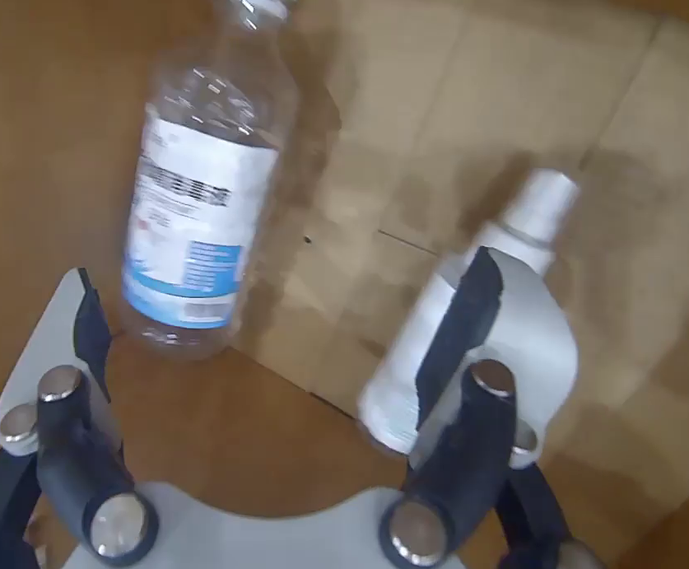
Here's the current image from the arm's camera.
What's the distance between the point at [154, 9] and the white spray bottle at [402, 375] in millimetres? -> around 185 mm
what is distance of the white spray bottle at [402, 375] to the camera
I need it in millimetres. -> around 181 mm
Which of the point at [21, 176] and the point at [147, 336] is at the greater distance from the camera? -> the point at [147, 336]
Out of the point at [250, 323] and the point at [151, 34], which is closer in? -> the point at [151, 34]
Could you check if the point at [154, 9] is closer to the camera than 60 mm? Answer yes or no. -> no
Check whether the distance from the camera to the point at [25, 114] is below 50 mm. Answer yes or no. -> no
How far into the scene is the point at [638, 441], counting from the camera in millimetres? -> around 192 mm
